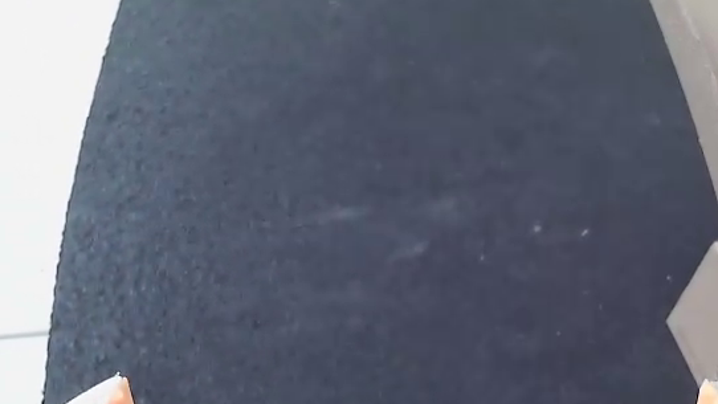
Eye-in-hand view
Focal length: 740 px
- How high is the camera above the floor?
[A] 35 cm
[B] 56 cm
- A
